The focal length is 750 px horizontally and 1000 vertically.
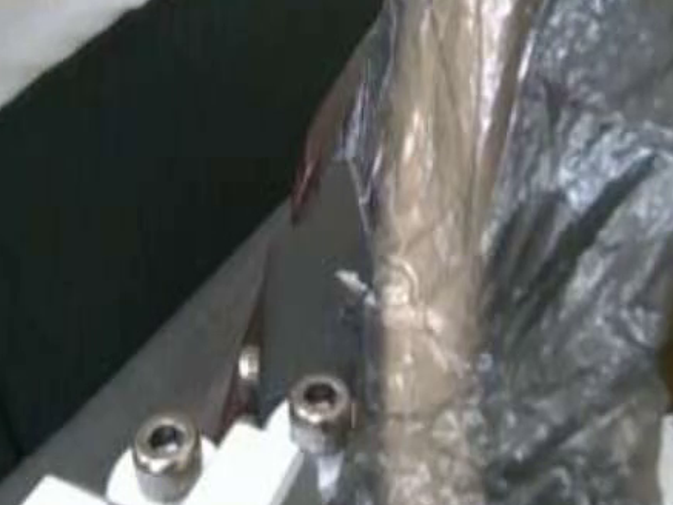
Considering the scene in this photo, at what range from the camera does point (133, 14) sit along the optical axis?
24.2 cm

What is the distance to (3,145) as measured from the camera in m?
0.22

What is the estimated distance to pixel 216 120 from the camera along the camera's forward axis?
293 millimetres

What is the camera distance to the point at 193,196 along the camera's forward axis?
0.977 feet

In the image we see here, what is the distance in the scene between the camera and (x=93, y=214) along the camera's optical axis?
25.7cm

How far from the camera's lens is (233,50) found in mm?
286

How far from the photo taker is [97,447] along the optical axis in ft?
0.95

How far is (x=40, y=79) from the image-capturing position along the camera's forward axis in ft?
0.73

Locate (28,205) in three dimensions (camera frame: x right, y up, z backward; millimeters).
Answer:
(-99, 11, -232)

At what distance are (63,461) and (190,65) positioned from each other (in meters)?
0.13

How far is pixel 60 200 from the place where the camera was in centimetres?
24.3

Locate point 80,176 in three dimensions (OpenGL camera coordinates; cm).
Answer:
(-8.7, 1.9, -24.6)

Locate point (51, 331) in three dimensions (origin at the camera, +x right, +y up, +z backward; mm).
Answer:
(-102, -21, -259)

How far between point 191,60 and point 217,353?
100 mm

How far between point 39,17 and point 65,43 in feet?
0.05
